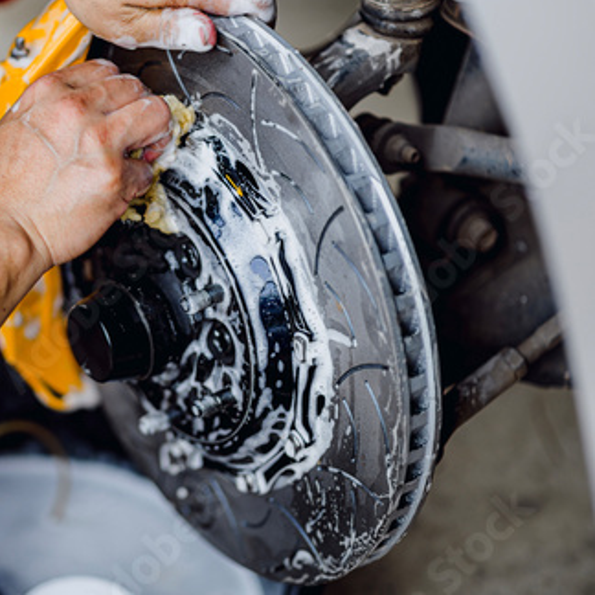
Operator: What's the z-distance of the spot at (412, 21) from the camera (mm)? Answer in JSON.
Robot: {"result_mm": 804}
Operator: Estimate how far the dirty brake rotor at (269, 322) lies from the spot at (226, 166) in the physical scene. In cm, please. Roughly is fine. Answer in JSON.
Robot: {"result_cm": 10}
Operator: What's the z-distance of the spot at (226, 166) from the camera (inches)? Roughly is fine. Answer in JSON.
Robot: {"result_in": 32}
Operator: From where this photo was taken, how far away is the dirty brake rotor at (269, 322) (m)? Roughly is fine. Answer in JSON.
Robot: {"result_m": 0.83}
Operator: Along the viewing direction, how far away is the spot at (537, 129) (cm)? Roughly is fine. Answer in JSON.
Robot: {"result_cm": 62}
